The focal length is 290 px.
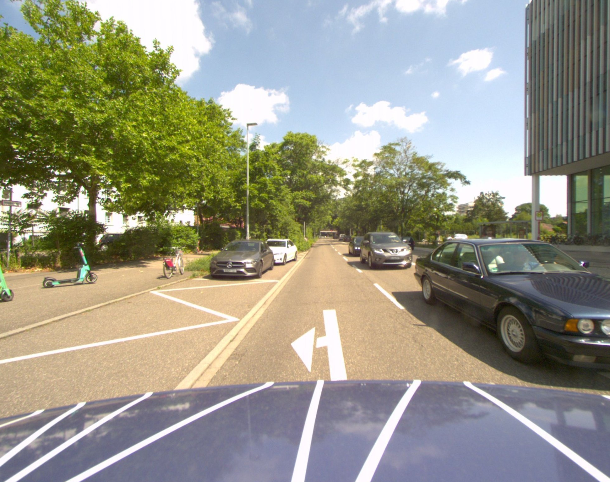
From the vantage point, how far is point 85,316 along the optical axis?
611 cm

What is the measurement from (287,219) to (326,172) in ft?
54.1

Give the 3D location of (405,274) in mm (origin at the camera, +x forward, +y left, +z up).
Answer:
(10803, -3891, -1272)

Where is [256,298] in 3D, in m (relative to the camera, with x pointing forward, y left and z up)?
(7.86, 1.28, -1.57)

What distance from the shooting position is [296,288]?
949 centimetres

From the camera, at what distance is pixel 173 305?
7.12 meters

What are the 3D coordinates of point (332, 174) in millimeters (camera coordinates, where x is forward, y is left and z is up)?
(38239, -3833, 8888)

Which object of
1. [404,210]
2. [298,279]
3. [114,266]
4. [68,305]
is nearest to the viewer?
[68,305]

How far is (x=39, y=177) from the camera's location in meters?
15.0

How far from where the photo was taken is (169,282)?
1027 cm

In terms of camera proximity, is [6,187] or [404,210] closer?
[6,187]

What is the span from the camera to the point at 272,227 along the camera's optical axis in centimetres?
2164

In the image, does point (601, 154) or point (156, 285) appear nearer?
point (156, 285)

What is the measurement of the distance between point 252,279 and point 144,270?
5.84 m

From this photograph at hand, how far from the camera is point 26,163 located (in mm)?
14285

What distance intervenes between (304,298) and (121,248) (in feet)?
41.0

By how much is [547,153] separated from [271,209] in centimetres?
3023

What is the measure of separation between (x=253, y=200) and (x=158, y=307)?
38.6 feet

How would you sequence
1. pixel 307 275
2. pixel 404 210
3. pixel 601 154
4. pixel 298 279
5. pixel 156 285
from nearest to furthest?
pixel 156 285 → pixel 298 279 → pixel 307 275 → pixel 601 154 → pixel 404 210

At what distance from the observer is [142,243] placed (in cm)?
1650

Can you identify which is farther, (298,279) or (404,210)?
(404,210)

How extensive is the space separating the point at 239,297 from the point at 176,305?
163cm

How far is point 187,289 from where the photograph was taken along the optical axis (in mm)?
9252
